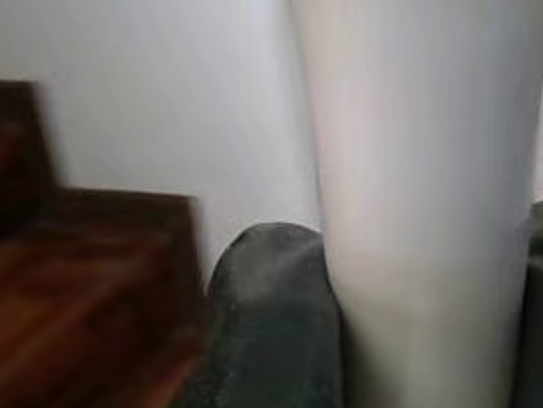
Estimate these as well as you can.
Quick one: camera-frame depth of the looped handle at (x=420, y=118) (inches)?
2.6 inches
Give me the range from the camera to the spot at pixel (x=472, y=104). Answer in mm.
65 millimetres
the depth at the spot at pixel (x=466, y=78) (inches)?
2.5 inches
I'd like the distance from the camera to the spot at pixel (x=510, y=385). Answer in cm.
8.5 centimetres
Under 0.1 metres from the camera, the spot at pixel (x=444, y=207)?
yes
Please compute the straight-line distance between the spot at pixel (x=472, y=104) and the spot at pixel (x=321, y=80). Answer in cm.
1.3 centimetres
